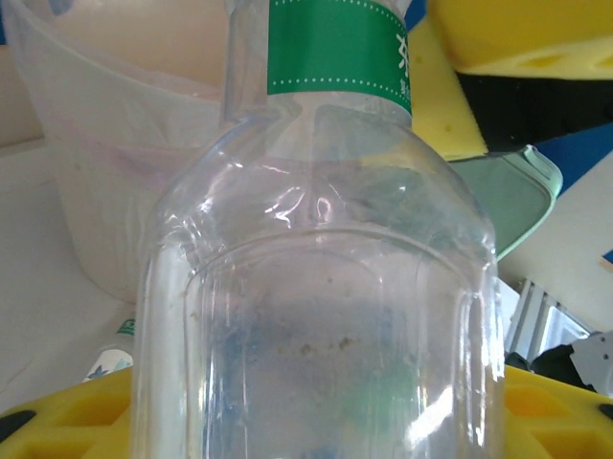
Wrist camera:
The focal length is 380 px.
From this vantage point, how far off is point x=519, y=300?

69.8 cm.

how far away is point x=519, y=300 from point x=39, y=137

Just about 85.2 cm.

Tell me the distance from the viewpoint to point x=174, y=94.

22.5 cm or so.

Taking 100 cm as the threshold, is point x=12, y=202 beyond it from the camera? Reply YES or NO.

NO

